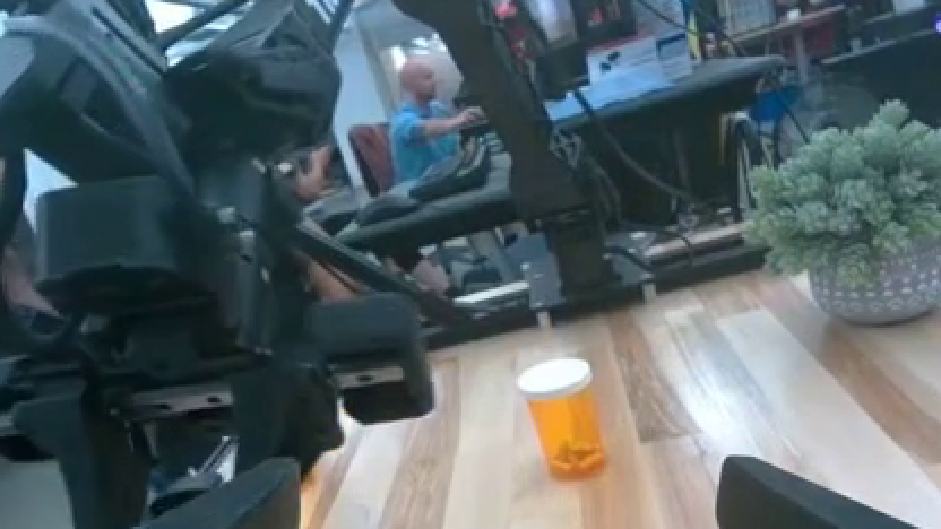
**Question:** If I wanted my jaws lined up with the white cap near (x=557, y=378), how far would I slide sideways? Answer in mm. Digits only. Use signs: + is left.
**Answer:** -59

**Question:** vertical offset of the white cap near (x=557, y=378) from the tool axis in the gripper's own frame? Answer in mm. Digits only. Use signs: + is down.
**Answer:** 113

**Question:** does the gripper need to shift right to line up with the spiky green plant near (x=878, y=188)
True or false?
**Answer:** true

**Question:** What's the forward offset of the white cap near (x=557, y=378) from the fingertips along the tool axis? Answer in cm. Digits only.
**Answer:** 32.3

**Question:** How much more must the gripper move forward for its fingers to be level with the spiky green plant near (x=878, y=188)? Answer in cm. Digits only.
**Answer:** 36.5

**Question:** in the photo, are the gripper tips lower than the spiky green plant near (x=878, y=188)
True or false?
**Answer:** true

